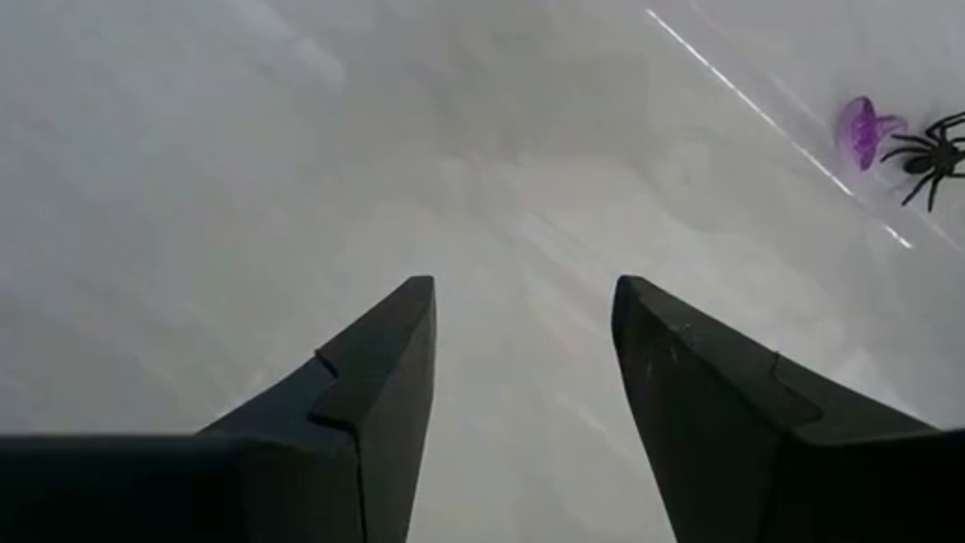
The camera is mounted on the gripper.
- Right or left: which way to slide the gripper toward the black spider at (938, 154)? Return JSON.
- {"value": "right"}
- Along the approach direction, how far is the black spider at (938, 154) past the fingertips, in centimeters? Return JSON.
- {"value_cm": 10.1}
